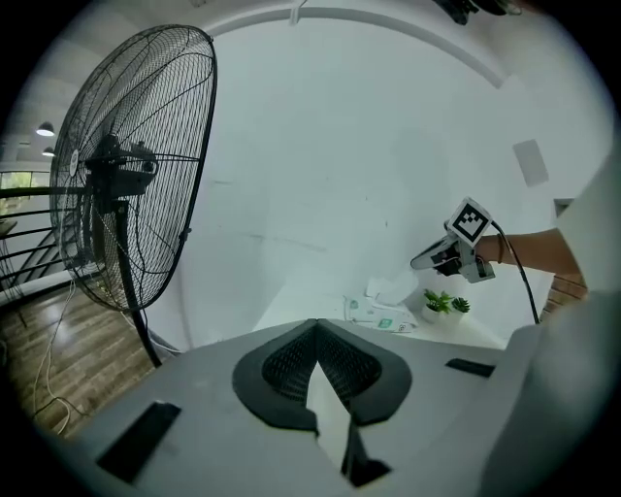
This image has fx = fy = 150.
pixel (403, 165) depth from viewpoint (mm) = 364
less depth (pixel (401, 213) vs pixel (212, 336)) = pixel (401, 213)
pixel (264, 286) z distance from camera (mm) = 454
